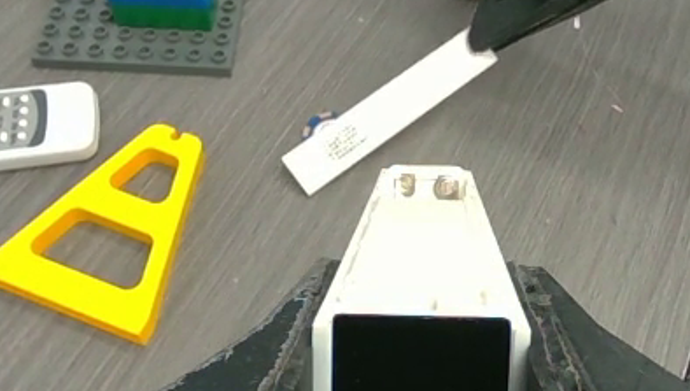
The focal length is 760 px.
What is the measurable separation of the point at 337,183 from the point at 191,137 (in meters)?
0.092

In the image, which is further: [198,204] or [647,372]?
[198,204]

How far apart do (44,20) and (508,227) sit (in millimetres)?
348

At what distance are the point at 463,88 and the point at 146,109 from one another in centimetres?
21.0

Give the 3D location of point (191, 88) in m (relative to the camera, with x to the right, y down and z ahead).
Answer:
(-0.099, -0.071, 0.518)

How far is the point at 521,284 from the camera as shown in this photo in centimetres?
12.3

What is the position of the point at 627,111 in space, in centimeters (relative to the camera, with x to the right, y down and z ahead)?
(19.9, -5.9, 51.0)

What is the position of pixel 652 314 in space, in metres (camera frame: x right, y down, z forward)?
(0.181, 0.071, 0.427)

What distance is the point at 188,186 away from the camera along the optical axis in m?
0.458

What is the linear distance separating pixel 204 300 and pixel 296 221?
7.1 centimetres

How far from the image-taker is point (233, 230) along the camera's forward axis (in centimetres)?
45.8

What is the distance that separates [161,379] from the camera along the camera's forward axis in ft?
1.350

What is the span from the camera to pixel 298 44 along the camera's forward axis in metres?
0.540

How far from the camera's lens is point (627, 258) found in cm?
44.8

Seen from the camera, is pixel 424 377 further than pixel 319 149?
No

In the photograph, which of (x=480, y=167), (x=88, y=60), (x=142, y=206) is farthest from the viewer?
(x=88, y=60)

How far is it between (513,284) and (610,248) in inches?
14.18

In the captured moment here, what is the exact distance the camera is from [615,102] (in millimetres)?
514

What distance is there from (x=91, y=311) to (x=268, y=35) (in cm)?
22.9

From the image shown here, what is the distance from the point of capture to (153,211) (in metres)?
0.448

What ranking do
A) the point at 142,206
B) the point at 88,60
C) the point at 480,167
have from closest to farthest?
the point at 142,206 < the point at 480,167 < the point at 88,60

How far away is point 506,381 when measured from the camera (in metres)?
0.098

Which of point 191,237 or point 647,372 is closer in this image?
point 647,372
